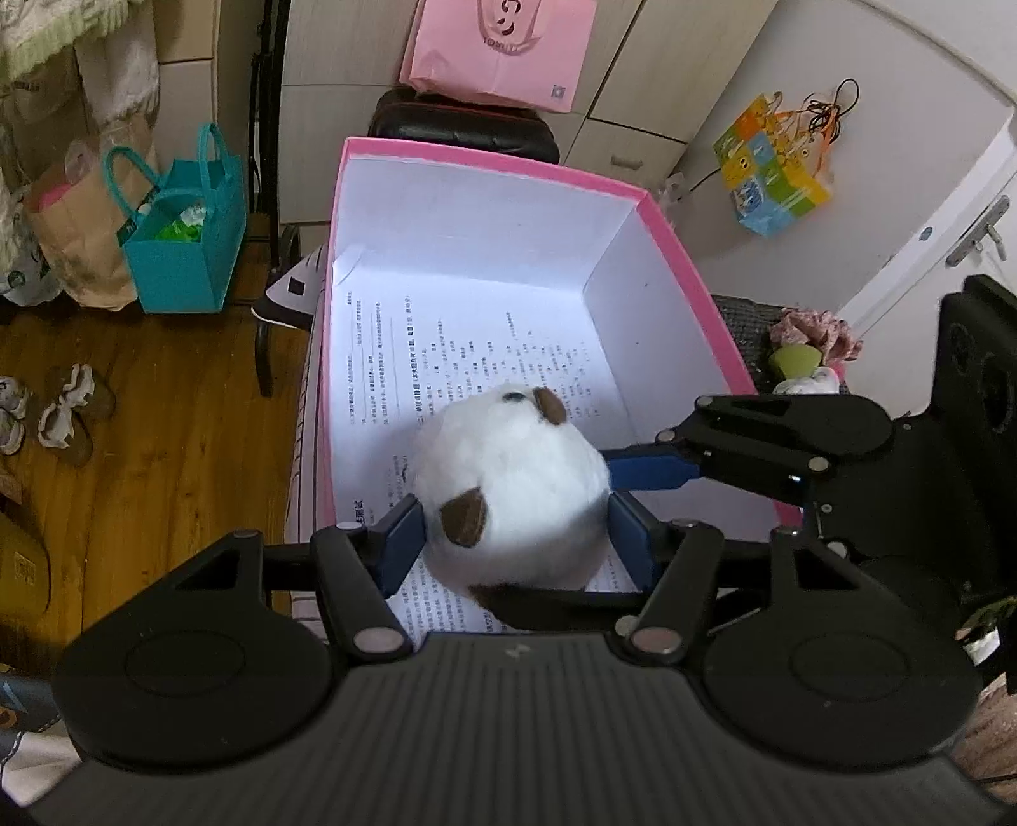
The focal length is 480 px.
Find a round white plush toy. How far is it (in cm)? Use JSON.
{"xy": [510, 486], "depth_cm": 13.5}
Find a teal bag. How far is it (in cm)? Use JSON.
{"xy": [178, 276], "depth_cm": 68.5}
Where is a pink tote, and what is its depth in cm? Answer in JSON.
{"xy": [503, 53], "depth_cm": 69.4}
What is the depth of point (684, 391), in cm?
27.3
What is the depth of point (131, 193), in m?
0.642
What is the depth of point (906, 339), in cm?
87.3
